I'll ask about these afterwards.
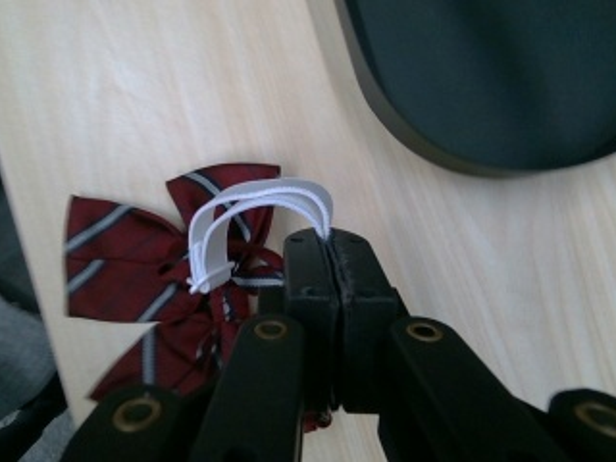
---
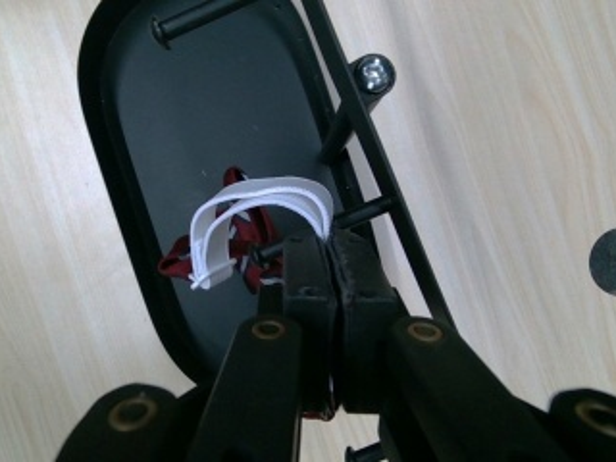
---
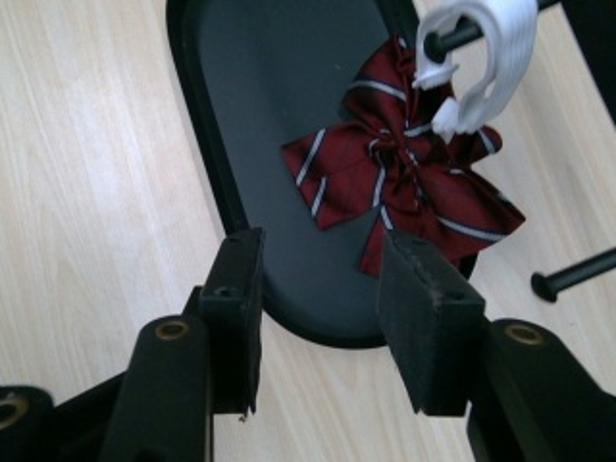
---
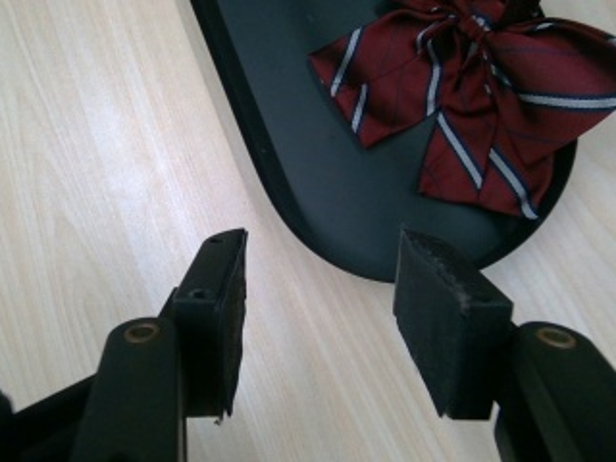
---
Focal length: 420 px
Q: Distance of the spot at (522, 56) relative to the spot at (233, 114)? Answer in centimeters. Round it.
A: ~14 centimetres
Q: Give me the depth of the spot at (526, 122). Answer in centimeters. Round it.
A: ~19 centimetres
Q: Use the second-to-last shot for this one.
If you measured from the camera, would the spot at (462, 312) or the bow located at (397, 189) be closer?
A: the spot at (462, 312)
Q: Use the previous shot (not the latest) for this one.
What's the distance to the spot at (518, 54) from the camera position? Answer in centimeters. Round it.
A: ~11 centimetres
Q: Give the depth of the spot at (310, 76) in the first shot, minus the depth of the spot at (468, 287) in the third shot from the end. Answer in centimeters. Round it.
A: -10 centimetres
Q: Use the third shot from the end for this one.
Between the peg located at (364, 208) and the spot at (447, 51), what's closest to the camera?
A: the peg located at (364, 208)
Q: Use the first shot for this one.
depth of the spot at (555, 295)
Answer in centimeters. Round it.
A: ~21 centimetres
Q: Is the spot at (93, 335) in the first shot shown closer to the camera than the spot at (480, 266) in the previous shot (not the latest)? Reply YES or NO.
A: YES
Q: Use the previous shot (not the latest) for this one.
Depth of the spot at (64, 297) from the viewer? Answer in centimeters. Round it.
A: ~29 centimetres
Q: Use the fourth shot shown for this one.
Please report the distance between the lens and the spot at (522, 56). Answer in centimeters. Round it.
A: ~18 centimetres
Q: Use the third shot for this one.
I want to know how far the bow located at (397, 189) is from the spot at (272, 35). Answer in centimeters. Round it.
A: ~14 centimetres
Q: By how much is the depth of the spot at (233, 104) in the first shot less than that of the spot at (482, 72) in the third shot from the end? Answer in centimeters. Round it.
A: 9 centimetres
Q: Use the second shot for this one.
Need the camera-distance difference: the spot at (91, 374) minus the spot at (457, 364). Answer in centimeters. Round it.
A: ~23 centimetres
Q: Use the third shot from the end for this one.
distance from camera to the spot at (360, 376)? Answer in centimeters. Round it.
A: ~8 centimetres
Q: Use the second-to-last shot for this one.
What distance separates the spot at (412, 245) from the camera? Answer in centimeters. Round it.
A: ~9 centimetres
